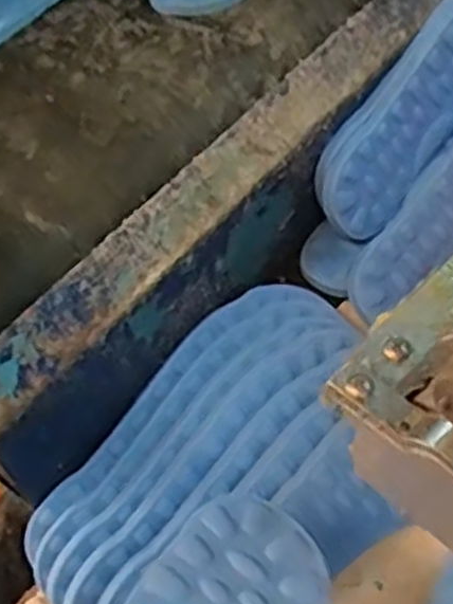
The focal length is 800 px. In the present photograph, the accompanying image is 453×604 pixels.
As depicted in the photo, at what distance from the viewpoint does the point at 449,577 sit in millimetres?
402

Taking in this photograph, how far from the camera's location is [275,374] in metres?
0.47

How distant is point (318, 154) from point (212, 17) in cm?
13.7

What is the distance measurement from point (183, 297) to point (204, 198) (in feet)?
0.19

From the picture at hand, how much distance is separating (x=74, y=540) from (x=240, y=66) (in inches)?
12.75

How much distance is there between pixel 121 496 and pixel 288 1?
0.36 metres

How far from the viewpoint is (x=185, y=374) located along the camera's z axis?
47.7 centimetres

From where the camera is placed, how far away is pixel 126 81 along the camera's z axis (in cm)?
54.0

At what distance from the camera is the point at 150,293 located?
439 millimetres

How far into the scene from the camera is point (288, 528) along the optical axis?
1.130ft

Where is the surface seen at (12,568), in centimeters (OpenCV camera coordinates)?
(-12.8, 16.0, 46.9)

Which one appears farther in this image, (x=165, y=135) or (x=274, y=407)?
(x=165, y=135)

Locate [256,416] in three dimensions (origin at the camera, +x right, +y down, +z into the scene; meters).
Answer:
(0.017, 0.066, 0.451)

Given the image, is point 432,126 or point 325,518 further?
point 432,126

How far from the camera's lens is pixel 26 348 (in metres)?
0.42

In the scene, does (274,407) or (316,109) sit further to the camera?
(316,109)

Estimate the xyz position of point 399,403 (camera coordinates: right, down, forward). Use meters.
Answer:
(0.060, 0.035, 0.272)

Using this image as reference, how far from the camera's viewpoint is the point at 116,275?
44.0cm

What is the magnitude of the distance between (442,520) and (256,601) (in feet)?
0.30

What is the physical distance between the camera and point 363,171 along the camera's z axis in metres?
0.52

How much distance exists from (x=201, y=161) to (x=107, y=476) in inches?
7.64
